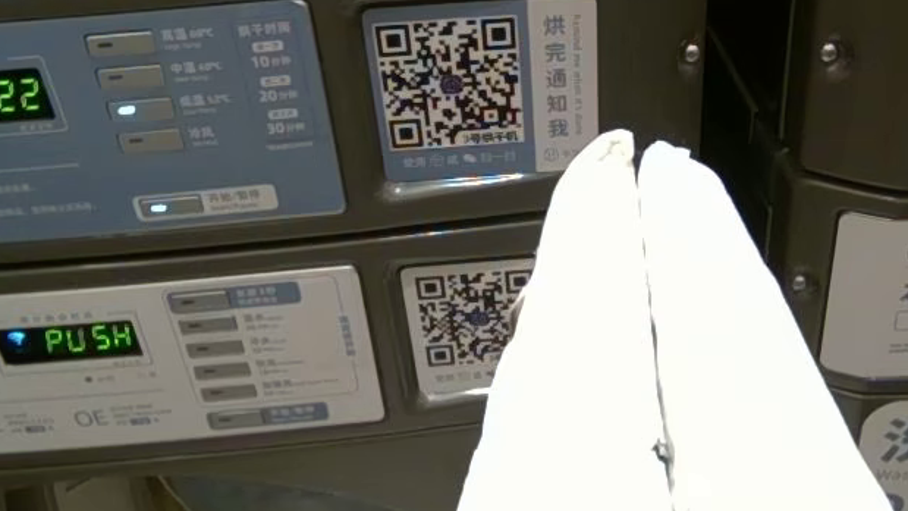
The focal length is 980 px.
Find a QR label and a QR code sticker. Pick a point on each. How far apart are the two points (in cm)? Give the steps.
QR label: pixel (459, 294), depth: about 49.5 cm
QR code sticker: pixel (452, 55), depth: about 42.1 cm
Gap across the image: about 10.7 cm
Depth gap = 49.5 - 42.1 = 7.4 cm
Total distance = sqrt(gap across the image^2 + depth gap^2) = sqrt(10.7^2 + 7.4^2) = 13.0 cm
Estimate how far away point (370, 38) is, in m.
0.411
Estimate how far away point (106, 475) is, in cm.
54.4
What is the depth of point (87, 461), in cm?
53.7
